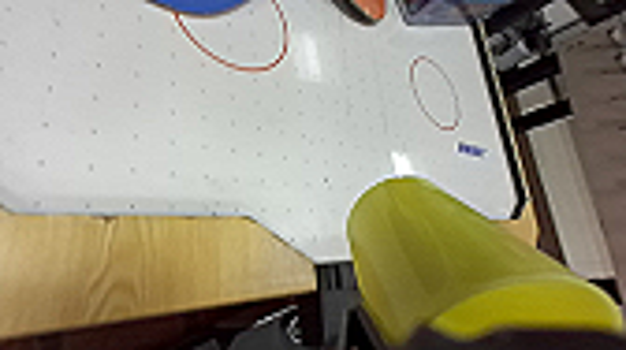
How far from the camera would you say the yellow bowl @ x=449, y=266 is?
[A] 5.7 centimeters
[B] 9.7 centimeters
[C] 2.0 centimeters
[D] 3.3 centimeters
B
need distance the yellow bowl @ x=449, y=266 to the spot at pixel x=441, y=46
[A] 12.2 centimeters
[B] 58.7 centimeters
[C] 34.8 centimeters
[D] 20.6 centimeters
B
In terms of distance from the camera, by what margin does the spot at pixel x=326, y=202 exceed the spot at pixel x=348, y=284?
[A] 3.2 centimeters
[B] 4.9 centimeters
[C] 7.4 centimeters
B
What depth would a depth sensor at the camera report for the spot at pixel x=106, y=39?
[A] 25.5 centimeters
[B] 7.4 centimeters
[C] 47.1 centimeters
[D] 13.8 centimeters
A
